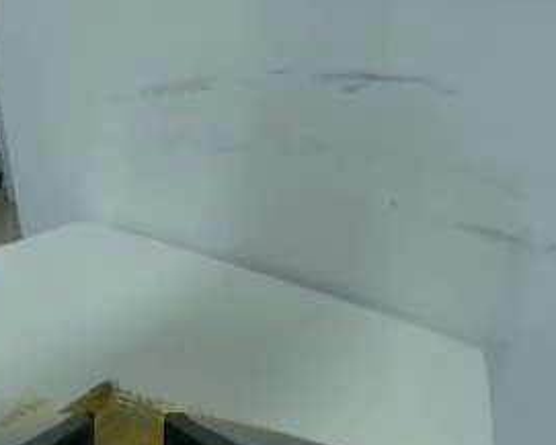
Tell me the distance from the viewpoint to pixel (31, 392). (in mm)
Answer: 196 millimeters
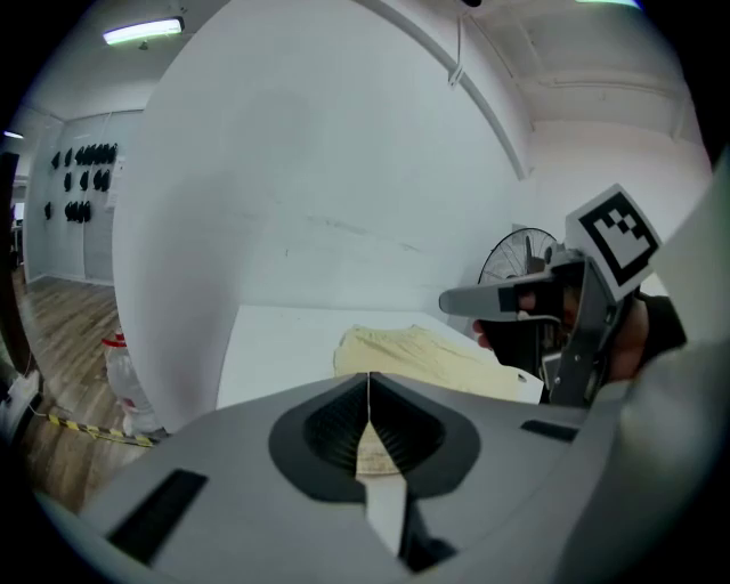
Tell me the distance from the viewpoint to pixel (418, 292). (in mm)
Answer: 815 millimeters
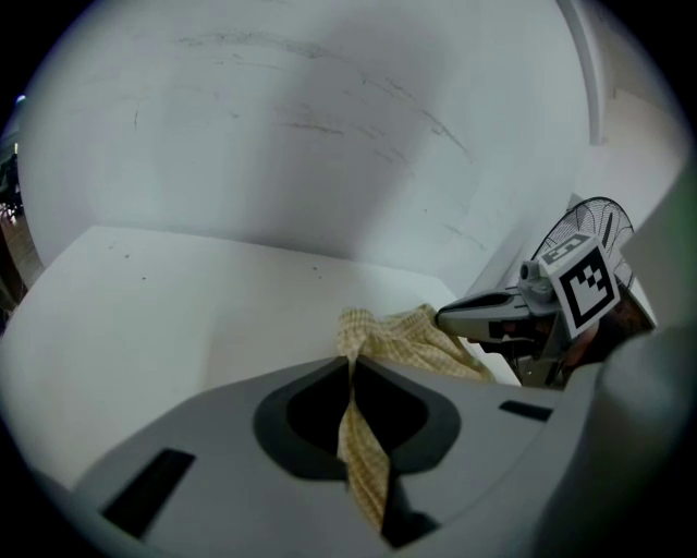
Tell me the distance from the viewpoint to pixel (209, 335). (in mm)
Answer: 126 millimeters
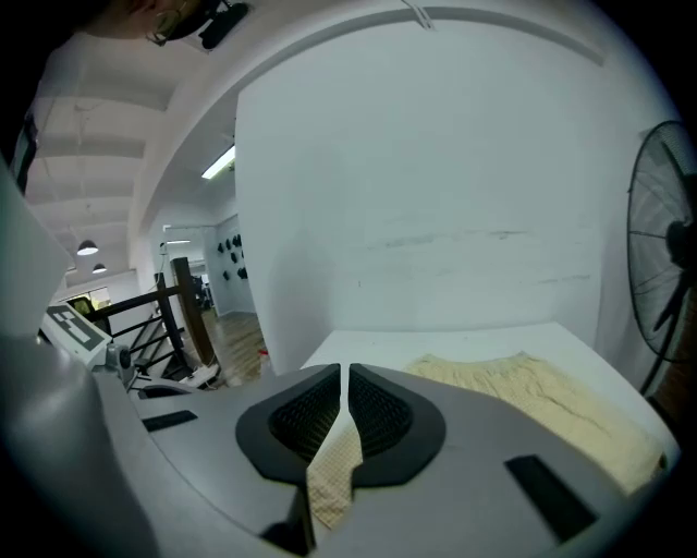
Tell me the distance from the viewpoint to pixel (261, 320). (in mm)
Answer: 767 millimeters
